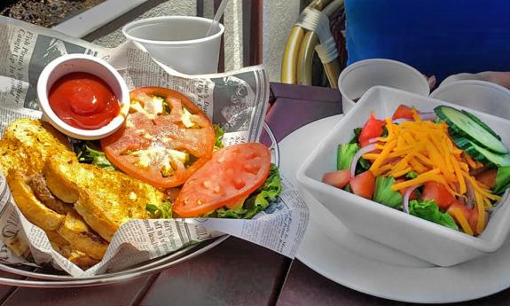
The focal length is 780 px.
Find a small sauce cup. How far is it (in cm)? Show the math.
Position in the image: (90, 68)
Edge pixels: (43, 70), (125, 117)
Size in pixels = √((125 − 43)² + (117 − 70)²) = 95 px
True size ≈ 6.9 cm
Distance from the camera = focal length × true size / size in pixels = 780 × 6.9 / 95 = 56.7 cm
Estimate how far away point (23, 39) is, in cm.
58.7
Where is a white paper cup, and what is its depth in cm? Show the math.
Position in the image: (179, 42)
Edge pixels: (124, 26), (219, 53)
Size in pixels = √((219 − 124)² + (53 − 26)²) = 99 px
True size ≈ 7.8 cm
Distance from the camera = focal length × true size / size in pixels = 780 × 7.8 / 99 = 61.5 cm
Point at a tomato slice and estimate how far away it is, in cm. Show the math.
Position in the image: (161, 138)
Edge pixels: (105, 153), (212, 125)
Size in pixels = √((212 − 105)² + (153 − 125)²) = 111 px
True size ≈ 8.2 cm
Distance from the camera = focal length × true size / size in pixels = 780 × 8.2 / 111 = 57.6 cm
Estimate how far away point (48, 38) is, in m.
0.59
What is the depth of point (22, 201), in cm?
49.6
